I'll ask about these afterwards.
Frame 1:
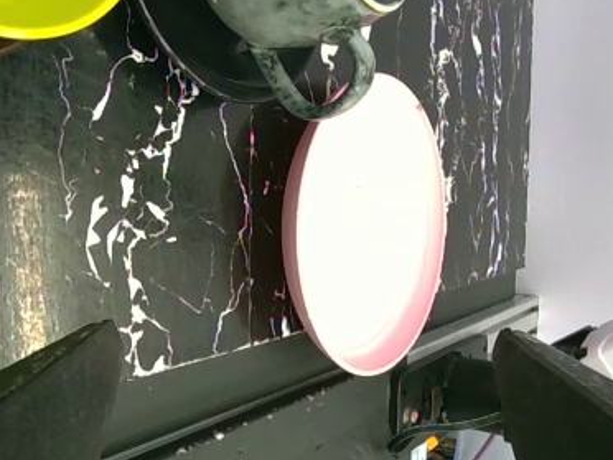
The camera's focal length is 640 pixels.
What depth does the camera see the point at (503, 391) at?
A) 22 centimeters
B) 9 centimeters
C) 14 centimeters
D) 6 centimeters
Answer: C
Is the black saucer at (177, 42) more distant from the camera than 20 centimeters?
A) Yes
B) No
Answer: A
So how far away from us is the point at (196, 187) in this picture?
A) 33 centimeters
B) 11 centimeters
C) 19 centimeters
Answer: A
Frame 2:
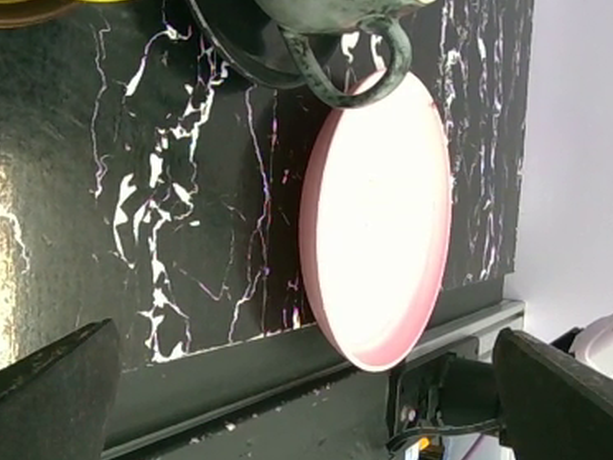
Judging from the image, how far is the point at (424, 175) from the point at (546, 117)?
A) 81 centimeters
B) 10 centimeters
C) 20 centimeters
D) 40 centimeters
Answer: D
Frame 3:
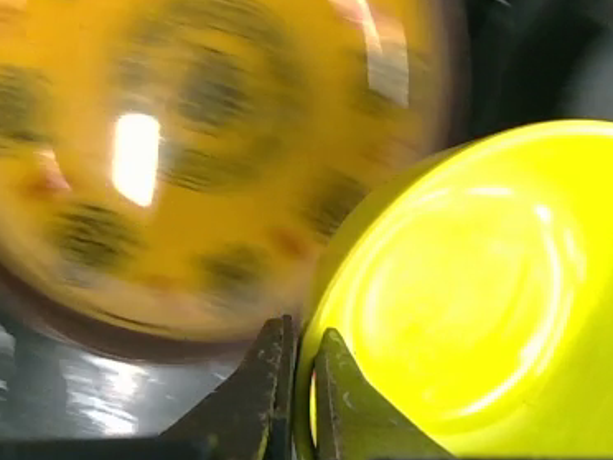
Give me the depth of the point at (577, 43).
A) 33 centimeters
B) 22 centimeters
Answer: B
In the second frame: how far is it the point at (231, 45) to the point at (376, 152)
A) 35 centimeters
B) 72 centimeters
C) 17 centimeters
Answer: C
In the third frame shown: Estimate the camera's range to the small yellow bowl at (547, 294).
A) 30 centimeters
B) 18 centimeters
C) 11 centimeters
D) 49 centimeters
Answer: B
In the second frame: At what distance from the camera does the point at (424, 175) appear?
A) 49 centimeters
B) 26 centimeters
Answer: A
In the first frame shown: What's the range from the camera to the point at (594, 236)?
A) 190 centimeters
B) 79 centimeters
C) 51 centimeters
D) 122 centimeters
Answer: B
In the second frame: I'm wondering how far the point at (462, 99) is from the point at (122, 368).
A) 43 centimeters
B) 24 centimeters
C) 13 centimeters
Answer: A
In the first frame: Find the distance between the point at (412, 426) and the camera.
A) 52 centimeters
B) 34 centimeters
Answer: A
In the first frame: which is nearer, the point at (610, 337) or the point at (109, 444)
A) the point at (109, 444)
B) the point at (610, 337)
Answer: A
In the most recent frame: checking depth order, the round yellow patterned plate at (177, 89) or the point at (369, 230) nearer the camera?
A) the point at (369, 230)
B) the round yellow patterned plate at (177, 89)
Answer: A
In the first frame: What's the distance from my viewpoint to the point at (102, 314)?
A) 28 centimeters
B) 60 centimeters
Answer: A
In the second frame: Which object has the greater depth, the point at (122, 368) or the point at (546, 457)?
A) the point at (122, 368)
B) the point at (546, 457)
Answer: A
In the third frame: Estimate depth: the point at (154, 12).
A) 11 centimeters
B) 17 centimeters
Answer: B
